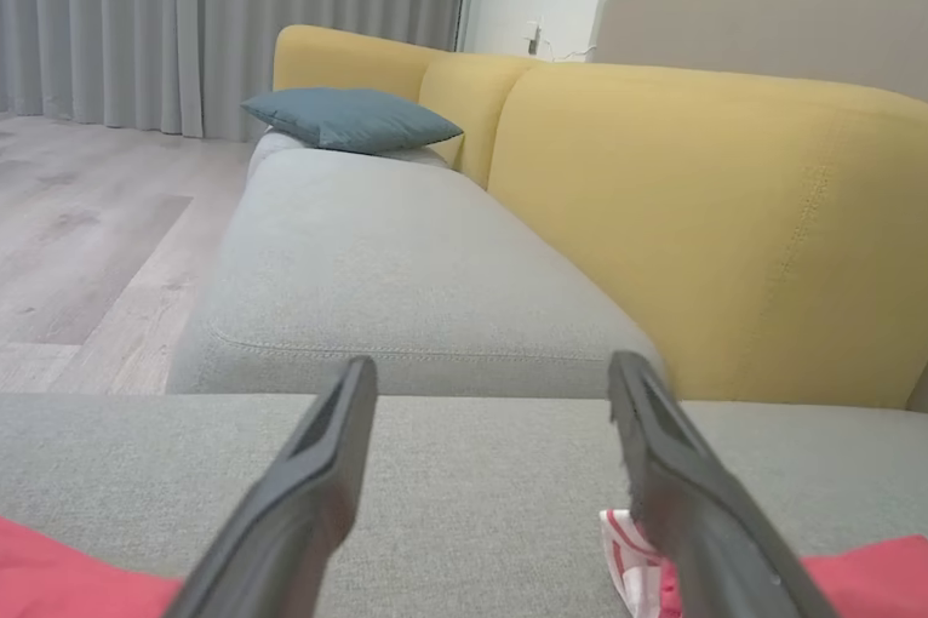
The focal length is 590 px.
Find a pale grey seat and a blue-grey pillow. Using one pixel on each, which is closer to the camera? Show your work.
Pale grey seat: pixel (377, 263), depth ≈ 73.6 cm
Blue-grey pillow: pixel (361, 121), depth ≈ 160.4 cm
Comparison: 73.6 < 160.4
Closer: pale grey seat
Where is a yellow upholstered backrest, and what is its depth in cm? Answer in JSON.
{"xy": [765, 206], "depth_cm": 65.2}
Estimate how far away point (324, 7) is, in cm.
328.8
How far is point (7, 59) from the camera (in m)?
2.942
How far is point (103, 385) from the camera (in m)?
1.005
